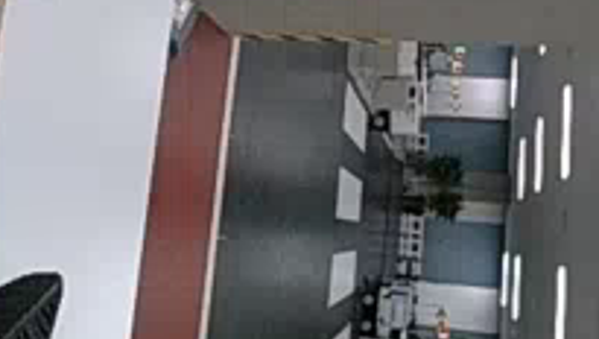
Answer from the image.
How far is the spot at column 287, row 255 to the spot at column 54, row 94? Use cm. I get 450.2 centimeters.
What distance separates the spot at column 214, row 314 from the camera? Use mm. Around 3430 millimeters.
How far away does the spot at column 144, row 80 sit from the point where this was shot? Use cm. The camera is 57.1 centimeters from the spot at column 144, row 80.
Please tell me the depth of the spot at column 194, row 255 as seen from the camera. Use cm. 306.5 centimeters, roughly.
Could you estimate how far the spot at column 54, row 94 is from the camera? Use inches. Approximately 17.7 inches.
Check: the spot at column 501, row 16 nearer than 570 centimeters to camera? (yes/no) Yes.
